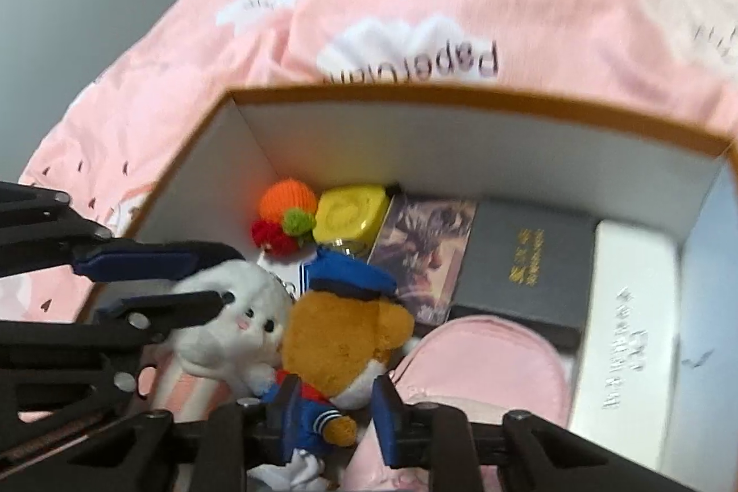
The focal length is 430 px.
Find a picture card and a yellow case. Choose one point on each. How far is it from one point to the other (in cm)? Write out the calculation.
Picture card: pixel (427, 237), depth: about 25.0 cm
Yellow case: pixel (347, 211), depth: about 27.6 cm
Gap in the image plane: about 5.1 cm
Depth gap = 27.6 - 25.0 = 2.6 cm
Total distance = sqrt(gap in the image plane^2 + depth gap^2) = sqrt(5.1^2 + 2.6^2) = 5.7 cm
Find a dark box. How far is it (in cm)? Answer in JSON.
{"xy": [526, 265], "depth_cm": 21.4}
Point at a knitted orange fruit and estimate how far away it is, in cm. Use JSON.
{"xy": [284, 200], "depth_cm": 28.3}
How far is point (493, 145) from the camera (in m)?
0.20
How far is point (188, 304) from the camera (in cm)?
17.1
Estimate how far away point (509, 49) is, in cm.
23.6
